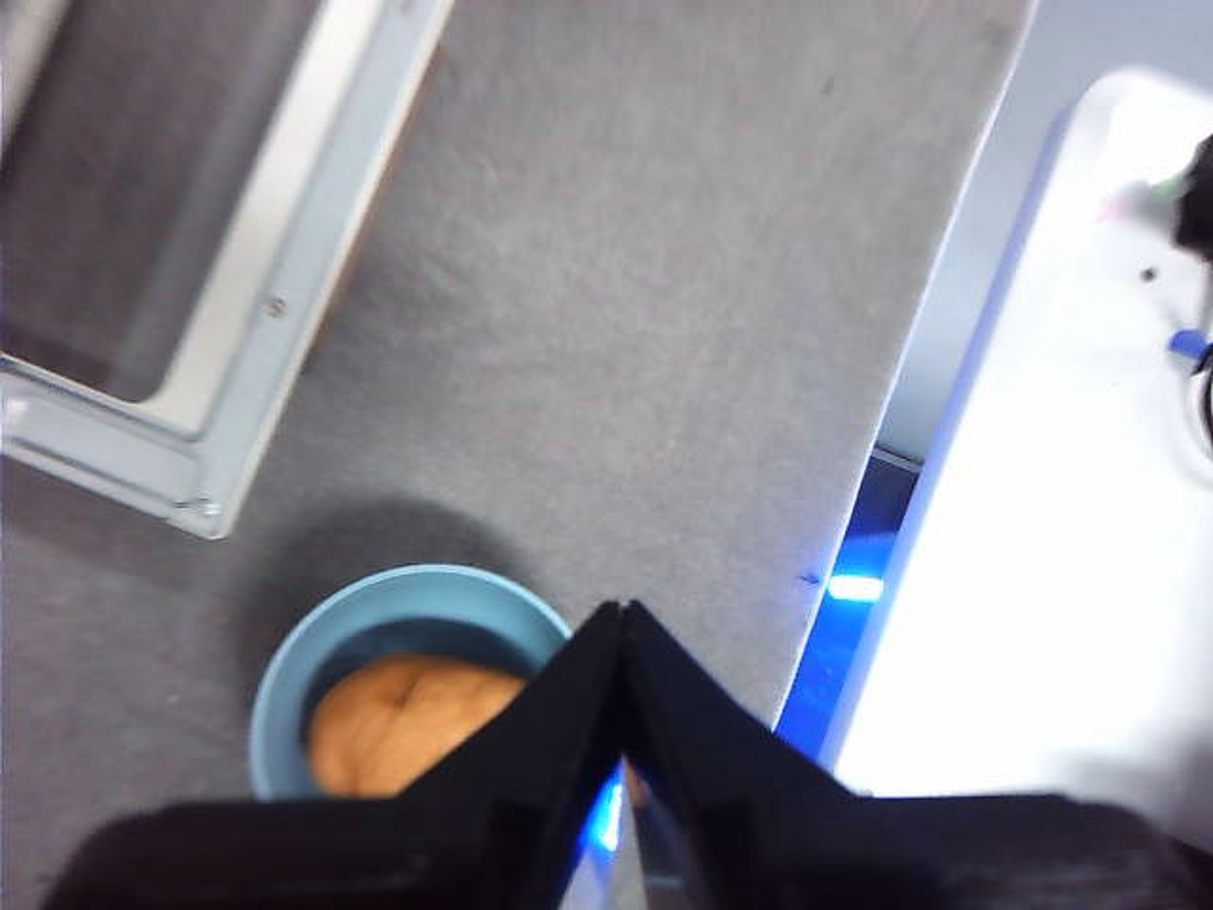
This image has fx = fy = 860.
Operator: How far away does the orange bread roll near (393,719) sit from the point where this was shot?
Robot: 29.6 centimetres from the camera.
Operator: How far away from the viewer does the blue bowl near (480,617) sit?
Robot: About 33.0 centimetres.
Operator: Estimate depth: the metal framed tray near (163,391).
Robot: 30.9 centimetres from the camera.
